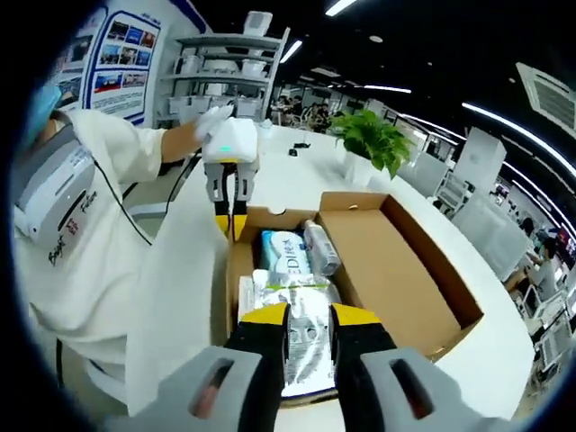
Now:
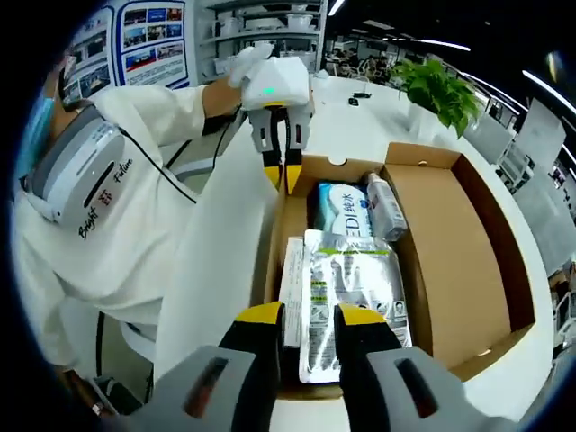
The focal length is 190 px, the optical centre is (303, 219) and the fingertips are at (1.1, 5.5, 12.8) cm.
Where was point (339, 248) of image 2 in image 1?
[283, 284]
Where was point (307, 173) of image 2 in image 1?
[250, 222]
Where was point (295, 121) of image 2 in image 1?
[243, 176]
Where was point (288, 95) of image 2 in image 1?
[240, 154]
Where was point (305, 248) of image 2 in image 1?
[255, 286]
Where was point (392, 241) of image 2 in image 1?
[330, 275]
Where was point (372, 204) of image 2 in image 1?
[309, 246]
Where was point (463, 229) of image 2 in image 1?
[395, 258]
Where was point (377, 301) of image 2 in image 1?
[323, 324]
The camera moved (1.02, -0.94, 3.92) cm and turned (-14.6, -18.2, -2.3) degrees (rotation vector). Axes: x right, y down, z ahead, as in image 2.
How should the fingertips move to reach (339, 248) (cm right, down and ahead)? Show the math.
Match in image 1: (283, 284)
Lens distortion: too large to triangulate
Depth by eye ≈ 20.6 cm
Right of the camera = (x - centre x) × depth / focal length = (339 - 303) × 20.6 / 190 = 3.9 cm
Down from the camera = (y - centre y) × depth / focal length = (248 - 219) × 20.6 / 190 = 3.1 cm
From the fingertips = (right, down, depth) - fingertips = (3.9, 3.1, 20.6) - (1.1, 5.5, 12.8) = (2.8, -2.4, 7.8) cm
Would closing now pinch that exact spot? no
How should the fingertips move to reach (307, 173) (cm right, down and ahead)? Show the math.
Match in image 1: (250, 222)
Lens distortion: small
Corrected for the turn = (250, 222) rotated by (14.6, 18.2, 2.3) degrees = (312, 172)
Parallax in x = 312 - 307 = 5 px, too small to triangulate
Depth by eye ≈ 28.9 cm
Right of the camera = (x - centre x) × depth / focal length = (307 - 303) × 28.9 / 190 = 0.6 cm
Down from the camera = (y - centre y) × depth / focal length = (173 - 219) × 28.9 / 190 = -7.0 cm
From the fingertips = (right, down, depth) - fingertips = (0.6, -7.0, 28.9) - (1.1, 5.5, 12.8) = (-0.5, -12.5, 16.1) cm
Would closing now pinch that exact spot? no
